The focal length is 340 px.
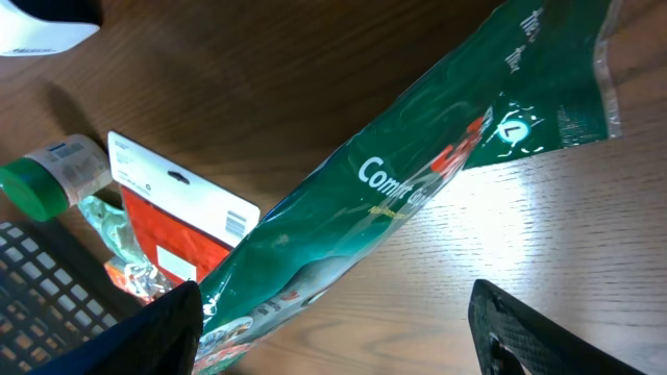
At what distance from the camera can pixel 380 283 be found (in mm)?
316

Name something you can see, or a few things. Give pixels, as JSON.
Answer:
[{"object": "pouch", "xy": [396, 198]}]

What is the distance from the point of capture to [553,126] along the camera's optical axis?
0.181 meters

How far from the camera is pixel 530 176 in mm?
205

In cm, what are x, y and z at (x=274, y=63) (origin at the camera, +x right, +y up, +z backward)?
(-3.9, 8.6, -23.5)

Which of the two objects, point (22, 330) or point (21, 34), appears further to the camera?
point (22, 330)

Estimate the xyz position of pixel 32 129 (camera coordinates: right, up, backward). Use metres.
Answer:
(-0.388, 0.074, -0.436)

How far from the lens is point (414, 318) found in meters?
0.323

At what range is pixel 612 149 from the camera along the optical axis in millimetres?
179

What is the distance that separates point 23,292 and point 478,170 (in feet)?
2.157

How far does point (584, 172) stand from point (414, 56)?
11.7cm

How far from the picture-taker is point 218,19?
0.235 metres

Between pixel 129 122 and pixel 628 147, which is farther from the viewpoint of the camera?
pixel 129 122

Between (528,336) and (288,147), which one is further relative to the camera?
(288,147)

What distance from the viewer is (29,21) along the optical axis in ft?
0.778

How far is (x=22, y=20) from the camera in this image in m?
0.235

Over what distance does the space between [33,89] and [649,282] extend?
59.0 centimetres

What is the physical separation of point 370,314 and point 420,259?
0.105 meters
